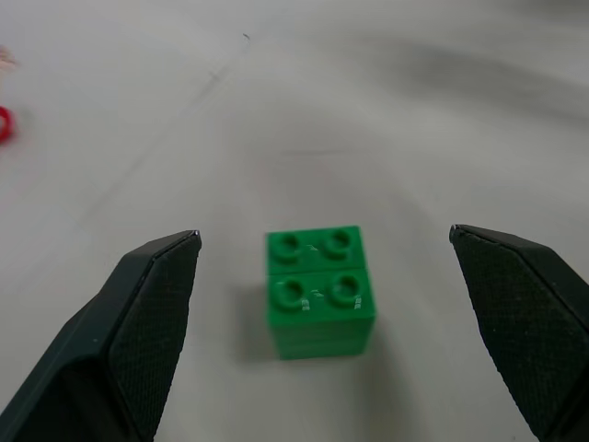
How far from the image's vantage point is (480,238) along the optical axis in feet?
0.286

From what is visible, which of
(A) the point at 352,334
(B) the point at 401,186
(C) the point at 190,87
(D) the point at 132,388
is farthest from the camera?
(C) the point at 190,87

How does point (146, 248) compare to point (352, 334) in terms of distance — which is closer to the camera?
point (146, 248)

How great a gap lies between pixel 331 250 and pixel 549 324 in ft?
0.205

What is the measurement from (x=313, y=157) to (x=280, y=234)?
0.077 metres

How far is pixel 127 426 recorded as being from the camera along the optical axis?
6.2 centimetres

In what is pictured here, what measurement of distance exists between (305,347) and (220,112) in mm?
153

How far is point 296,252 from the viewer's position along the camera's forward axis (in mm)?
117

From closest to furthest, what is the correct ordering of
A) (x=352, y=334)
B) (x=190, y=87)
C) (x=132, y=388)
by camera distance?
(x=132, y=388) < (x=352, y=334) < (x=190, y=87)

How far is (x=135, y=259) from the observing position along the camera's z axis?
0.242ft

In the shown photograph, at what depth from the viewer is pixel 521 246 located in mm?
76

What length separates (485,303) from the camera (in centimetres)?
8.5

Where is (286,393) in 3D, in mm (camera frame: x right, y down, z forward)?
(-3, 58, 121)

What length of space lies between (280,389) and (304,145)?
12.1 cm

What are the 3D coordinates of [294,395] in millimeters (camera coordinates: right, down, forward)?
(0, 58, 121)

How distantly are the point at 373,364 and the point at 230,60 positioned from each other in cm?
21.6

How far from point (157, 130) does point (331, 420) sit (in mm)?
179

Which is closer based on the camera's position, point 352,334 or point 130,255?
point 130,255

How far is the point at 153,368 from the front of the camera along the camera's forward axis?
0.069 m

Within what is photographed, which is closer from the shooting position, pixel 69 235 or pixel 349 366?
pixel 349 366

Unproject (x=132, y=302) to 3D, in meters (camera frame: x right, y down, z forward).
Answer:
(-0.029, 0.014, 0.063)

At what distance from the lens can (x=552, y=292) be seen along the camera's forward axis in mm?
64

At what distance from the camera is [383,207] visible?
0.530 ft
